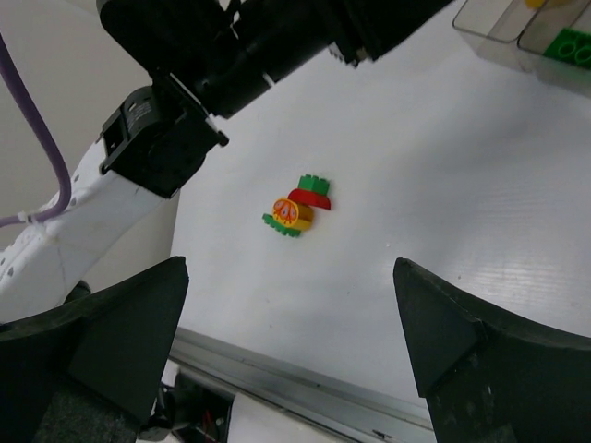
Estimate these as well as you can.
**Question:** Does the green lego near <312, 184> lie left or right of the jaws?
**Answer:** Right.

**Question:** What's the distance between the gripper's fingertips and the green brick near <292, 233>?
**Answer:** 40.0 cm.

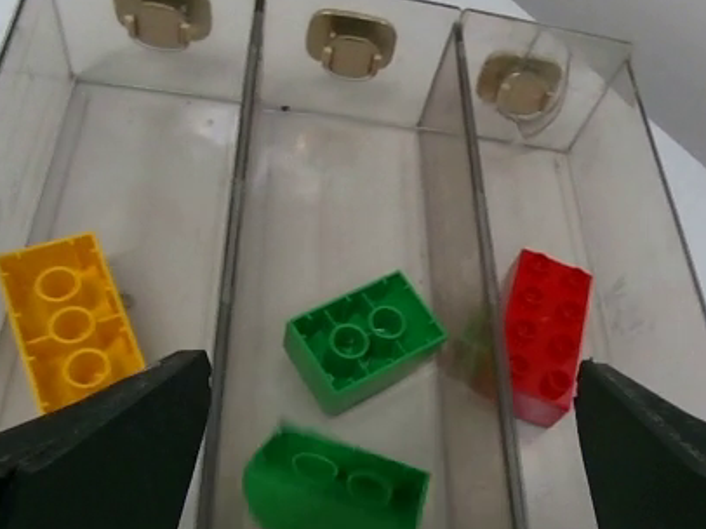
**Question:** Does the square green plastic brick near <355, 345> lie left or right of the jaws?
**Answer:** Left.

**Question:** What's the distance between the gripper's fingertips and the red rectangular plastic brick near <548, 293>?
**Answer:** 13.6 cm.

